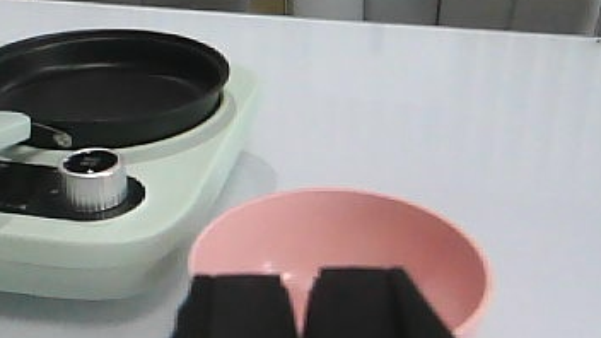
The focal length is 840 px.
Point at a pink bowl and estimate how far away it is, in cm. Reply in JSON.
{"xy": [291, 234], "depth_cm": 42.3}
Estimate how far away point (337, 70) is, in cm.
76.9
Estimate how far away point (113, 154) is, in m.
0.417
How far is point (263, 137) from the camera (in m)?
0.632
